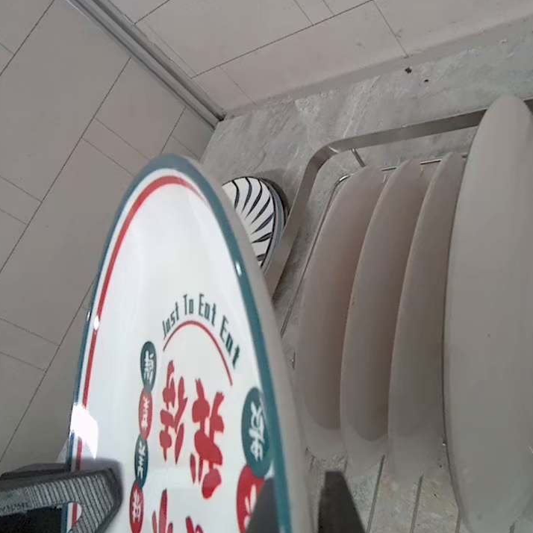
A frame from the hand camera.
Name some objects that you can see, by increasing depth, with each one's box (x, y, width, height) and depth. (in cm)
- white plate: [388, 153, 77, 330]; 19.9 cm
- white plate: [340, 160, 86, 316]; 24.9 cm
- white plate: [295, 166, 89, 292]; 26.5 cm

